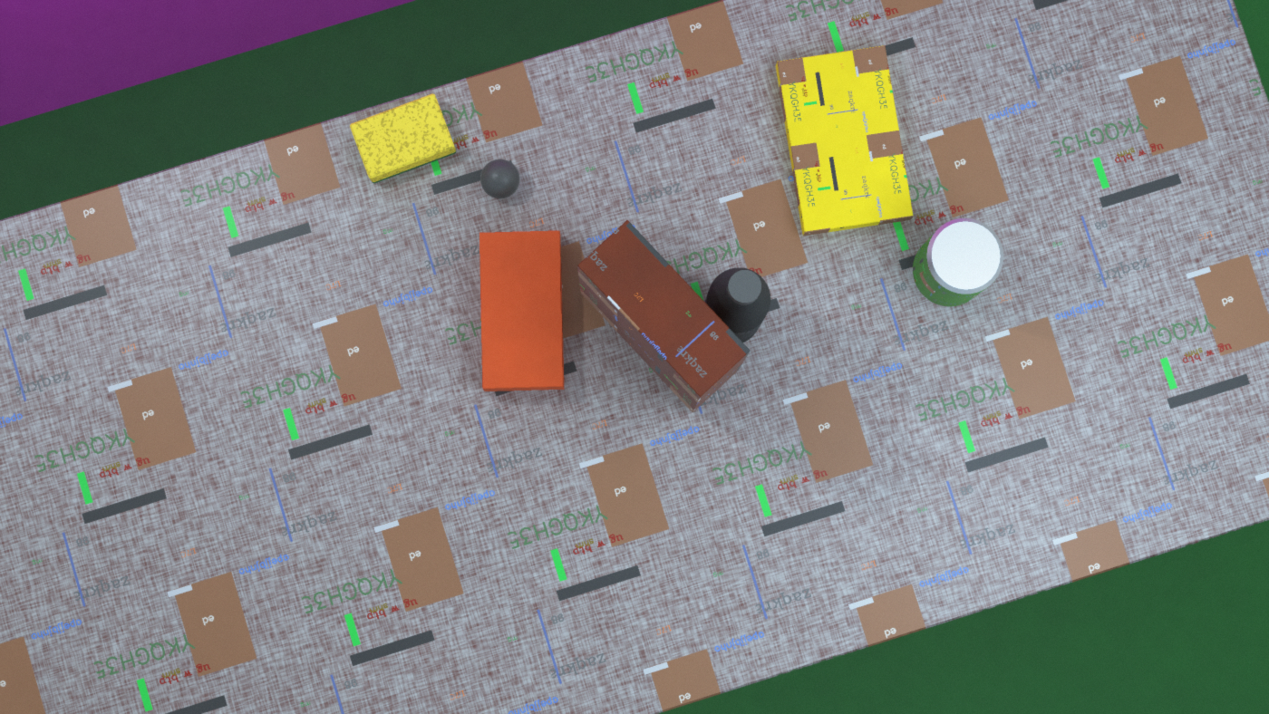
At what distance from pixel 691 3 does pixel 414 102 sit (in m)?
1.016

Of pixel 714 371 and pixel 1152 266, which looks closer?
pixel 714 371

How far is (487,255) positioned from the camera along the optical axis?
215.9 cm

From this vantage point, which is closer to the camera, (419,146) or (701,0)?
(419,146)

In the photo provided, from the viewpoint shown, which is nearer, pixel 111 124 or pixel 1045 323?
pixel 1045 323

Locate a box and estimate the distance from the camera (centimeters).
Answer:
(660,316), 198.5 centimeters

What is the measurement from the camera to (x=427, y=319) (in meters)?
2.188

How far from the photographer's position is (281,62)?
122.03 inches

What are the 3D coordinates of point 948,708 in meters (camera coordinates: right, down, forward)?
(0.437, 0.489, 3.019)

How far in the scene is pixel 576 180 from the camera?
86.72 inches

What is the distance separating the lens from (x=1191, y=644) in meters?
3.030

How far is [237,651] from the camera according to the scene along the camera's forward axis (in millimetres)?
2155

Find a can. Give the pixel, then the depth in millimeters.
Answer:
[958, 262], 2087 millimeters

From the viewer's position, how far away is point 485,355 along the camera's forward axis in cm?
214.9

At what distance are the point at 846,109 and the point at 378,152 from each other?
0.472m

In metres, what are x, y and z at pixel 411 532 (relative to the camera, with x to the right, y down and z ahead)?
(-0.223, 0.175, 2.167)

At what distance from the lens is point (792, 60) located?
2.193 m

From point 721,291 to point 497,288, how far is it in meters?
0.255

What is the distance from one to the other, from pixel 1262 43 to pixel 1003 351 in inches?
45.42
